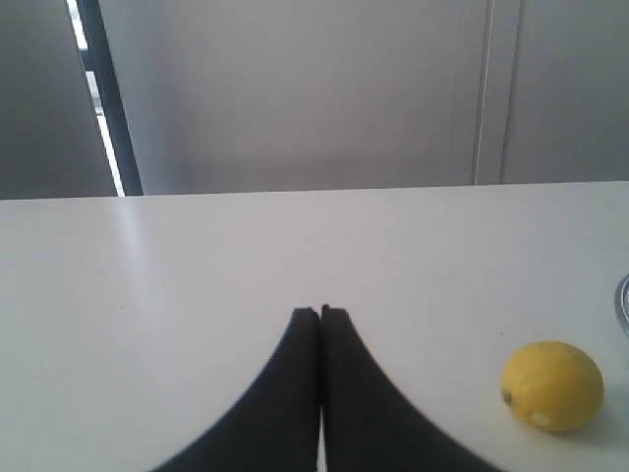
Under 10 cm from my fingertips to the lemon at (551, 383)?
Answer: Nope
